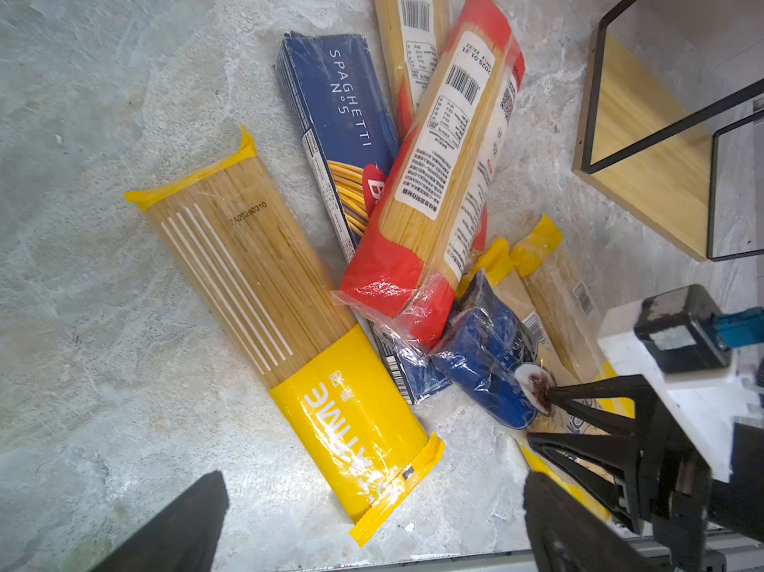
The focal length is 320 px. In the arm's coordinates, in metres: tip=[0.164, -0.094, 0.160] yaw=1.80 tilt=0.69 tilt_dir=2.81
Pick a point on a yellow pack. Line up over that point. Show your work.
Yellow pack: pixel (280, 298)
Spot straight below the gripper: (300, 399)
Offset right in the image ≈ -0.015 m
Offset up in the image ≈ 0.062 m
Image right, in the arm's axes = (cos(yaw), sin(yaw)) = (cos(1.80), sin(1.80)) = (-0.227, 0.974)
Image up, in the arm's axes = (-sin(yaw), cos(yaw)) = (-0.974, -0.227)
Move = offset right · image right + offset up · image up = -0.015 · (-0.227, 0.974) + 0.062 · (-0.974, -0.227) = (-0.057, -0.029) m
Target = tip + move = (0.164, -0.094) + (-0.057, -0.029) = (0.107, -0.123) m
Distance to move = √((-0.057)² + (-0.029)²) = 0.064 m
Lined up to begin with (within 0.02 m)? 0.064 ≥ 0.02, so no
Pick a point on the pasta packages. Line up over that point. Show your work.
Pasta packages: pixel (427, 198)
Spot straight below the gripper: (300, 399)
Offset right in the image ≈ 0.081 m
Offset up in the image ≈ 0.130 m
Image right, in the arm's axes = (cos(yaw), sin(yaw)) = (cos(1.80), sin(1.80)) = (-0.227, 0.974)
Image up, in the arm's axes = (-sin(yaw), cos(yaw)) = (-0.974, -0.227)
Move = offset right · image right + offset up · image up = 0.081 · (-0.227, 0.974) + 0.130 · (-0.974, -0.227) = (-0.145, 0.049) m
Target = tip + move = (0.164, -0.094) + (-0.145, 0.049) = (0.019, -0.045) m
Distance to move = √((-0.145)² + 0.049²) = 0.153 m
Lined up to begin with (within 0.02 m)? 0.153 ≥ 0.02, so no
